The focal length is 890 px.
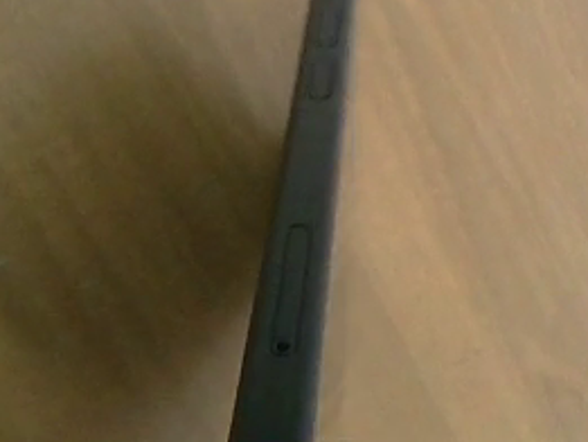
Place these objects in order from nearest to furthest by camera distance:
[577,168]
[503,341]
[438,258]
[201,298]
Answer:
[201,298] < [438,258] < [503,341] < [577,168]

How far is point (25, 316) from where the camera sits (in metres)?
0.149

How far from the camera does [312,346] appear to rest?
0.091m

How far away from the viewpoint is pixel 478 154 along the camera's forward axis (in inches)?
10.53

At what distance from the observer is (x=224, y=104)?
0.625 feet

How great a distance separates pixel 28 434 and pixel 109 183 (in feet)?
0.156

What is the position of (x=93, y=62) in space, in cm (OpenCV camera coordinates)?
(-3.8, -3.0, 16.6)

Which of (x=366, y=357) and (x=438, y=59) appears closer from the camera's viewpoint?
(x=366, y=357)

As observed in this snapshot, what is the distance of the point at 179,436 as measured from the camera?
0.560 feet

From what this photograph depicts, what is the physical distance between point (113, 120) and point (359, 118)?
78 mm

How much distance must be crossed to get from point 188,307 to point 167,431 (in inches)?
0.96

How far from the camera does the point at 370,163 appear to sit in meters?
0.227

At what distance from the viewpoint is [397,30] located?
244 mm

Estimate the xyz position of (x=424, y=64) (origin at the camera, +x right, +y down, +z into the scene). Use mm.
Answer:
(37, -45, 252)

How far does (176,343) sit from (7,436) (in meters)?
0.039

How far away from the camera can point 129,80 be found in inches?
6.77

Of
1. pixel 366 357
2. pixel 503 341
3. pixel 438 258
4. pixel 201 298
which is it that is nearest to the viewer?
pixel 201 298

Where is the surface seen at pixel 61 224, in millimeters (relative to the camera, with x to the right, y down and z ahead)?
(-42, 1, 157)

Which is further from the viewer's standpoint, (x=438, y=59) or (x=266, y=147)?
(x=438, y=59)

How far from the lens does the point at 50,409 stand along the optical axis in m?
0.150

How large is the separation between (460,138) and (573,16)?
105mm

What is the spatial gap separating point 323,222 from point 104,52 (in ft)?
0.268
